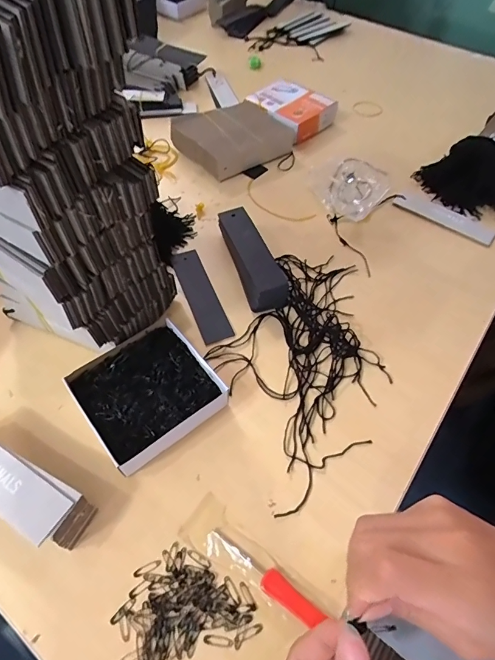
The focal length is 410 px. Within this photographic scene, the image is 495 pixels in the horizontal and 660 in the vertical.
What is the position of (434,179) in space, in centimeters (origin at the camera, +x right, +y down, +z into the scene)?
(25.3, -20.3, 54.7)

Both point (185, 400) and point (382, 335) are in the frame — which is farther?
point (382, 335)

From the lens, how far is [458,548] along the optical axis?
0.20 metres

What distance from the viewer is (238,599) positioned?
277 millimetres

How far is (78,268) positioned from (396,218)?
15.36 inches

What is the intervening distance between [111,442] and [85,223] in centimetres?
16.7

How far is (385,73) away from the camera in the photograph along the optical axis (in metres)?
0.92

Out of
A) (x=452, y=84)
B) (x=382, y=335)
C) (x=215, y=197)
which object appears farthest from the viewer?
(x=452, y=84)

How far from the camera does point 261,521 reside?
1.004 ft

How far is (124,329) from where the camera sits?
0.37 metres

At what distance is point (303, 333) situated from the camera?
1.329 ft

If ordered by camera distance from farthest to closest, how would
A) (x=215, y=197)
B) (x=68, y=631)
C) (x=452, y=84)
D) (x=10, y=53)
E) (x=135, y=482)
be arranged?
(x=452, y=84) > (x=215, y=197) > (x=135, y=482) > (x=68, y=631) > (x=10, y=53)

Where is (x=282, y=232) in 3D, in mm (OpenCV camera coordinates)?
(42, -117, 487)

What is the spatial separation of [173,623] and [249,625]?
5.0 cm

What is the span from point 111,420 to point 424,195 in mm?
470

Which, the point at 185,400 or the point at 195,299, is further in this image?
the point at 195,299

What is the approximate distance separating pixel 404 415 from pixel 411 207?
291 millimetres

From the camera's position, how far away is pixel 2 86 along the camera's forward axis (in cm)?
16.7

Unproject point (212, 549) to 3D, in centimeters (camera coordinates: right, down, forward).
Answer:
(-2.5, 15.8, 29.2)

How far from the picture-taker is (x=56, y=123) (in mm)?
209

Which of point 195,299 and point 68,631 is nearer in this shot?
point 68,631

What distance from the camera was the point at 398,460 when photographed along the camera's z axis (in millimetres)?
337

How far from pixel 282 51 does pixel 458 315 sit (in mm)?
654
